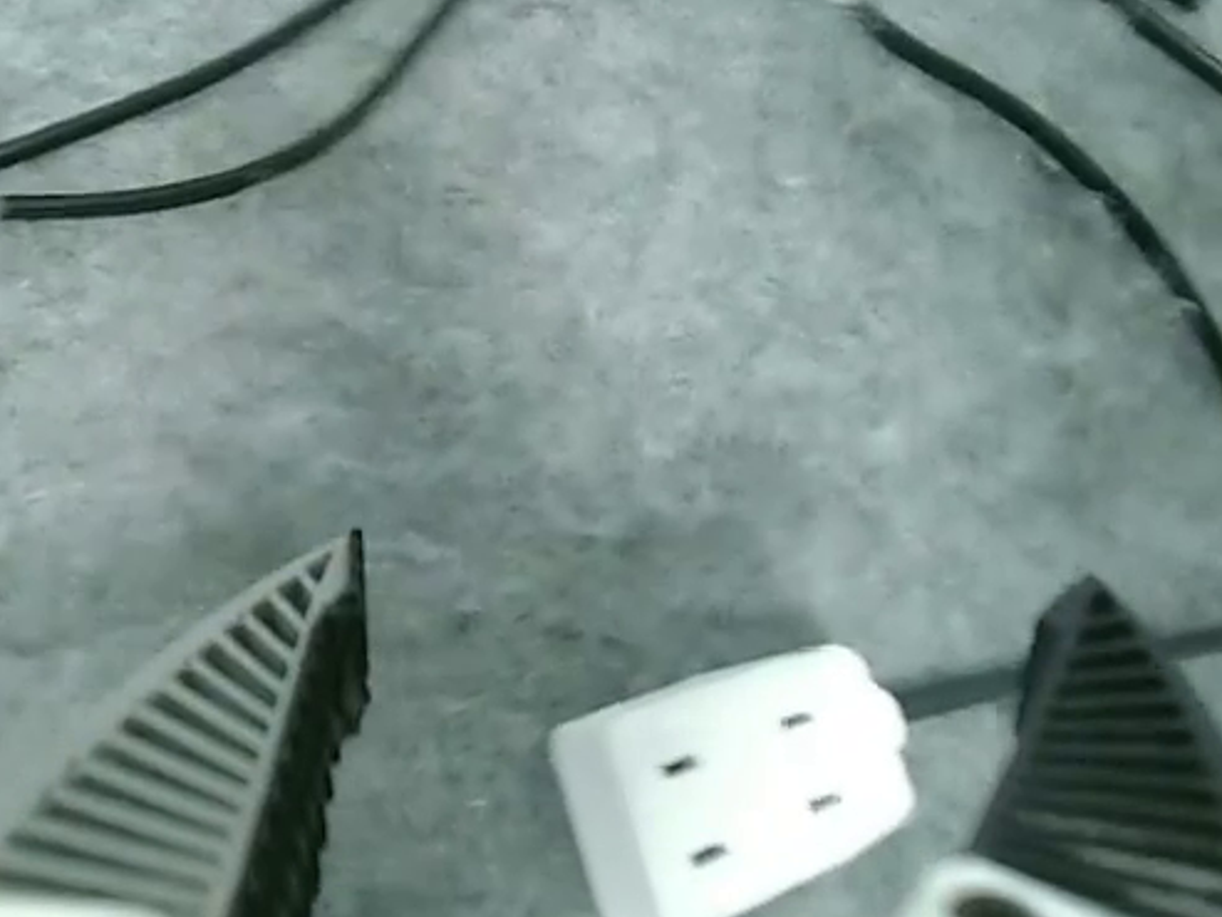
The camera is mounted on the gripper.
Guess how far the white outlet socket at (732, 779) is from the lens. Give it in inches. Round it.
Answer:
6 in
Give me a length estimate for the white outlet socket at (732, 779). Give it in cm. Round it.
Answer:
5 cm
